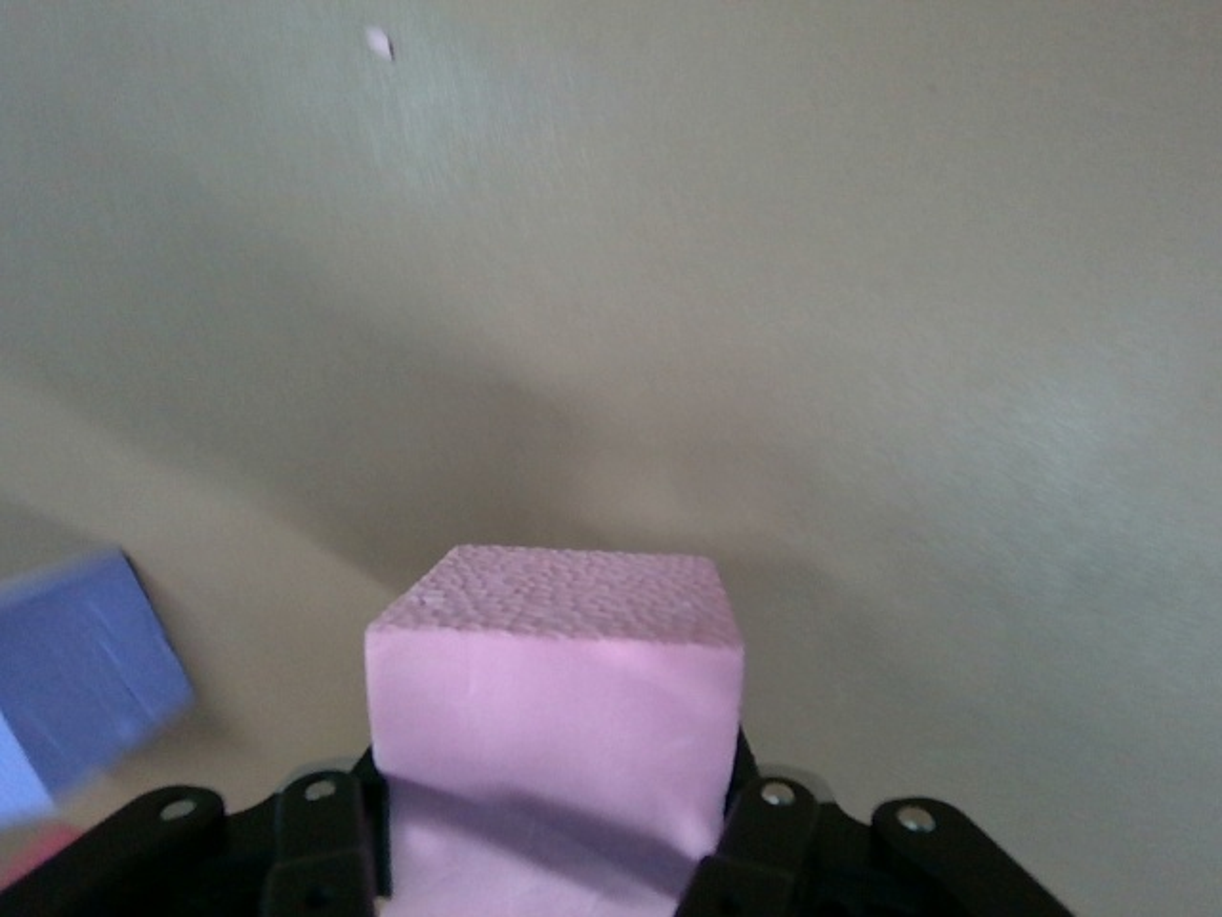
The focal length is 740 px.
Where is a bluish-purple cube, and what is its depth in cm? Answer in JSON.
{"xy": [77, 671], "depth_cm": 22.6}
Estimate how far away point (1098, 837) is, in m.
0.253
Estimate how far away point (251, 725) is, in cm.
26.8
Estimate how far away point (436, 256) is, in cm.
22.2
